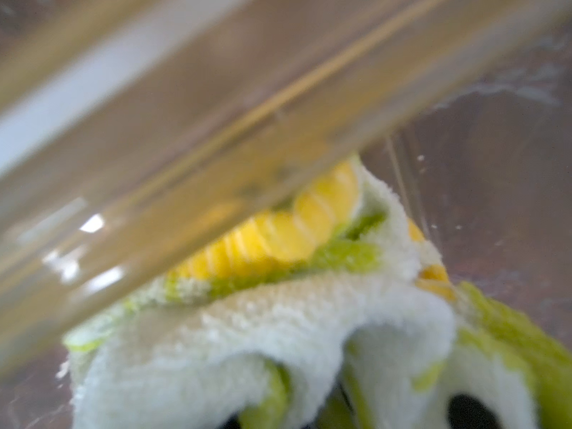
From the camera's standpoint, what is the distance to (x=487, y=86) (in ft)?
0.310

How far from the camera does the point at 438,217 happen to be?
0.113 meters

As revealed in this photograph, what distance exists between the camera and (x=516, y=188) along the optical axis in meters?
0.117

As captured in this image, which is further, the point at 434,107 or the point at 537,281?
the point at 537,281

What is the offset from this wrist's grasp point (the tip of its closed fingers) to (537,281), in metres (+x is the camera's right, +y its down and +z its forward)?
(0.145, -0.018, 0.053)

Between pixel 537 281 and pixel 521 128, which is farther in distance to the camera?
pixel 537 281

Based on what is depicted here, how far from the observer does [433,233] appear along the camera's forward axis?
0.380ft

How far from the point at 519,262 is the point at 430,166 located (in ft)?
0.268

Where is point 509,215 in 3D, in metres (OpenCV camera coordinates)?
(0.100, 0.001, 0.122)

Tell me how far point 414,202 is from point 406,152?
22mm

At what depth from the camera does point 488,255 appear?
13.0 cm

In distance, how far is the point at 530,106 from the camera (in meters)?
0.102

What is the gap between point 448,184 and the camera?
10.7 cm

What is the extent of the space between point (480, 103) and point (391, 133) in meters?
0.034

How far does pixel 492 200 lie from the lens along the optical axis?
0.116 meters

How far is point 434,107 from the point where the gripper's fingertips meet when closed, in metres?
0.107

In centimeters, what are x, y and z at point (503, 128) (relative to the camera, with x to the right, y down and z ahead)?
(8.2, -3.1, 10.3)

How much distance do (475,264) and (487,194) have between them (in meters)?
0.035

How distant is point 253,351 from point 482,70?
112 mm

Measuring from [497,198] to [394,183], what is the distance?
0.052m

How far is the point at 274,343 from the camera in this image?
0.051 m

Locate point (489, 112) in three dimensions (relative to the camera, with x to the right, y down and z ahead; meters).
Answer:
(0.074, -0.035, 0.099)
